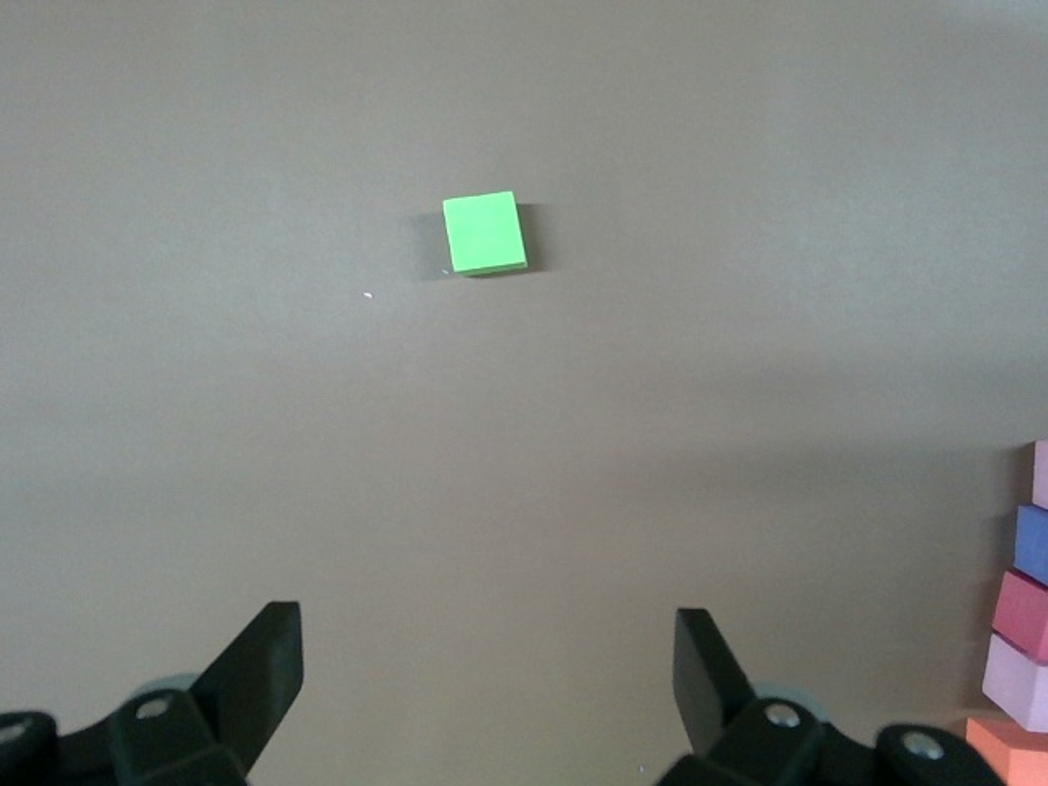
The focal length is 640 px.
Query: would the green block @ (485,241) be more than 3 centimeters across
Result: Yes
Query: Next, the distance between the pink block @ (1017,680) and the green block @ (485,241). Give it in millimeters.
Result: About 631 millimeters
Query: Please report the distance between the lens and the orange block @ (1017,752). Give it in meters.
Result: About 0.589 meters
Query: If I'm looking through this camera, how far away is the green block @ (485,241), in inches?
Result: About 20.6 inches
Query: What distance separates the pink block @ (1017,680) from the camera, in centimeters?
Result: About 58.7 centimeters
